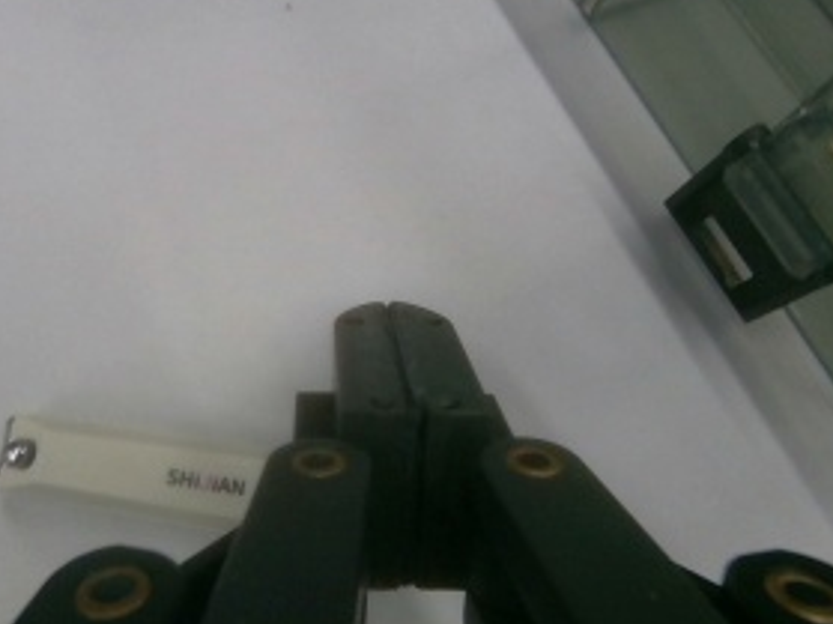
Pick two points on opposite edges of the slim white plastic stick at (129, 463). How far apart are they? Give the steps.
Actual size: about 1.1 cm
Opposite edges: (123, 504), (133, 436)
Apparent size = sqrt((133 - 123)^2 + (504 - 436)^2) = 69 px
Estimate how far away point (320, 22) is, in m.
0.138
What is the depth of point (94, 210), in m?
0.124
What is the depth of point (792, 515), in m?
0.110
